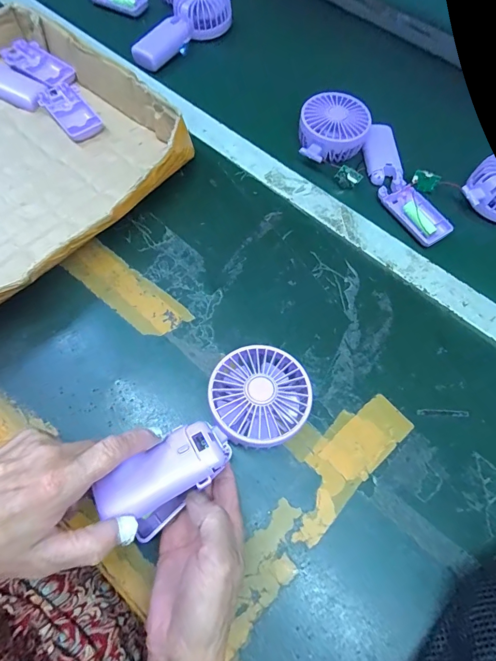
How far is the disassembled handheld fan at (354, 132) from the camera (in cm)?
45.9
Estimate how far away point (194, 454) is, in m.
0.280
